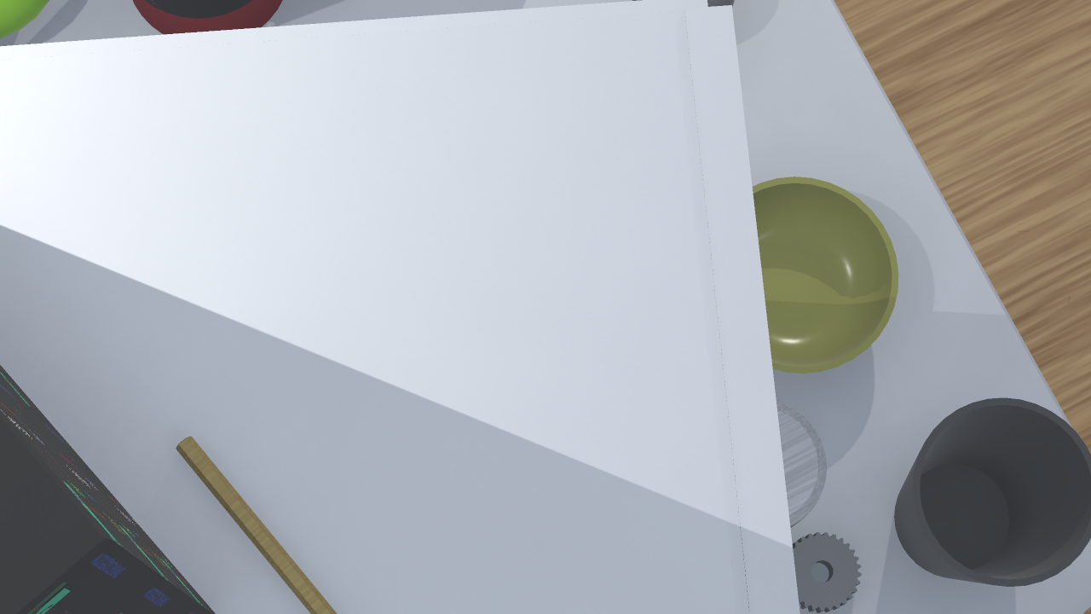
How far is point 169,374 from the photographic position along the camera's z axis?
61.6 centimetres

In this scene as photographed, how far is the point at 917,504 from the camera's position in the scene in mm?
928

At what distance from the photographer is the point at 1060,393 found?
1972mm

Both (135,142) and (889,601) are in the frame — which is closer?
(135,142)

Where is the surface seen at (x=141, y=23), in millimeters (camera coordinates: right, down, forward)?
(-186, -131, 1056)

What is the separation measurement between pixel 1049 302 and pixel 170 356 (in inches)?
58.01

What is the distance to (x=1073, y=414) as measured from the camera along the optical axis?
196.9cm

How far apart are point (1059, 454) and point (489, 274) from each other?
1.337ft

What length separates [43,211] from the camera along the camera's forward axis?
24.55 inches

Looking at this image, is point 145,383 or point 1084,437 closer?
point 145,383

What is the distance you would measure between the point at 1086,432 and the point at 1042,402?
960 millimetres

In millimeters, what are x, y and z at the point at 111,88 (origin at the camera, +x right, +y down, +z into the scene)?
(-120, -60, 631)

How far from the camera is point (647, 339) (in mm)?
624

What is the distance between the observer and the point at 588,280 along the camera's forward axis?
0.627 metres

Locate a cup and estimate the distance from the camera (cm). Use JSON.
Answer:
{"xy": [997, 495], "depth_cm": 102.5}

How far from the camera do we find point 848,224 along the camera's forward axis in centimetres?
103.7

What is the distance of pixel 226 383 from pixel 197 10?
1.387 ft

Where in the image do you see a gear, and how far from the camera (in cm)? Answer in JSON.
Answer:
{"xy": [837, 569], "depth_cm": 100.8}

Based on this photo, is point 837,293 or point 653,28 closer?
point 653,28
